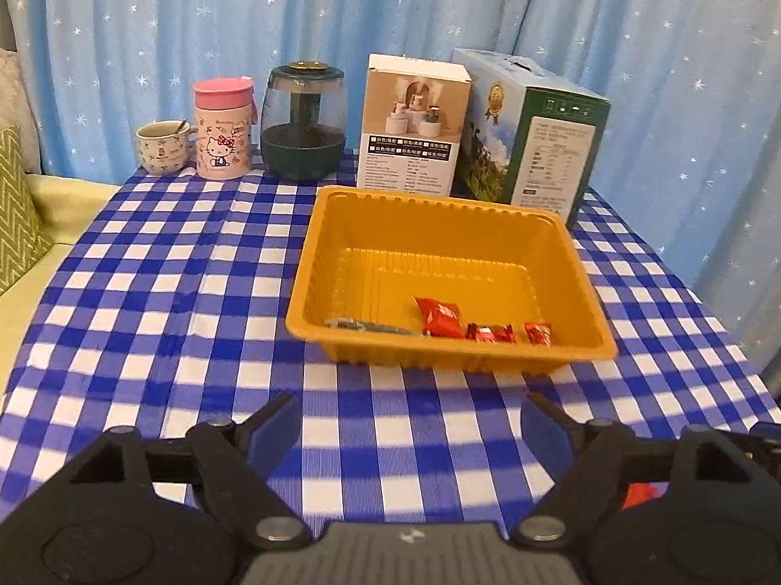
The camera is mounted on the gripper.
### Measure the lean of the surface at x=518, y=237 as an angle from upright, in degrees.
11

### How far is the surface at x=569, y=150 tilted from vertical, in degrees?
2

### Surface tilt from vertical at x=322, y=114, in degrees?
7

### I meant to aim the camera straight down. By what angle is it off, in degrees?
50

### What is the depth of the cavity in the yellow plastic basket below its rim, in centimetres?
6.6

